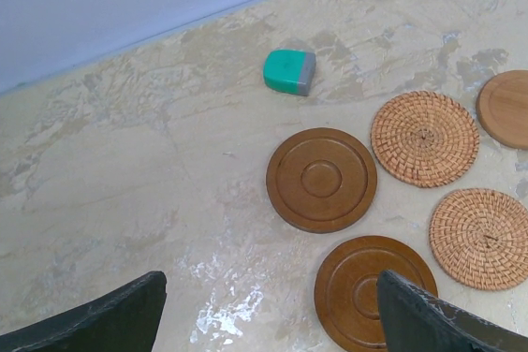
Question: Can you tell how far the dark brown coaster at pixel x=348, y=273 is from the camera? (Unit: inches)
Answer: 13.2 in

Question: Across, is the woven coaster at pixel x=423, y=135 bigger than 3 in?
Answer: yes

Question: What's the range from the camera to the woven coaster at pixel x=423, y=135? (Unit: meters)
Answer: 0.370 m

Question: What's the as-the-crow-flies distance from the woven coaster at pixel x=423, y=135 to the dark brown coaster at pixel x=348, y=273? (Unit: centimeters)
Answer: 16.2 cm

